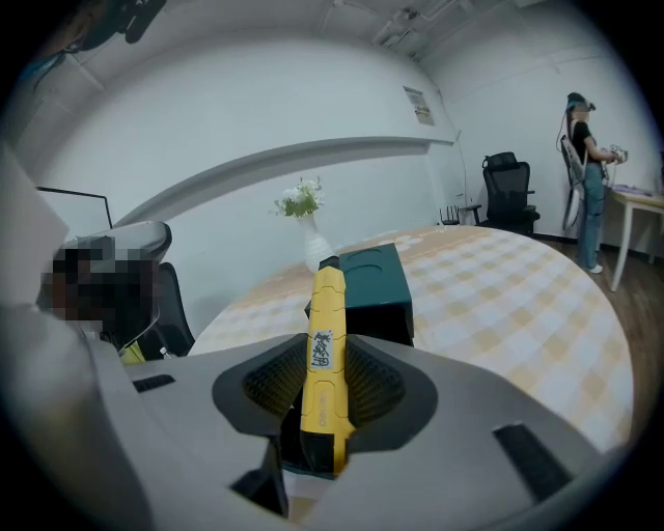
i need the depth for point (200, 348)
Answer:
~0.297 meters
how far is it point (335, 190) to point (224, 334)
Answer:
~1.262 meters
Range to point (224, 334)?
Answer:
~0.339 meters
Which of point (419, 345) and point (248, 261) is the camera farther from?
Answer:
point (248, 261)
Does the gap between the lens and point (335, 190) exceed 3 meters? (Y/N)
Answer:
N
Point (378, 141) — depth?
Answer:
~1.284 meters
